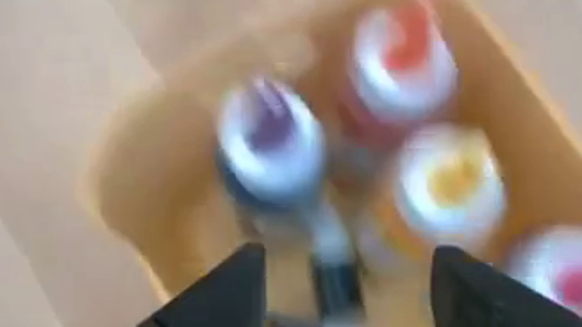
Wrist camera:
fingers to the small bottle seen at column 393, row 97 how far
It's 79 mm.
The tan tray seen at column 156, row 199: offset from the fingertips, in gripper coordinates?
Shift 64 mm left, 30 mm down and 115 mm forward.
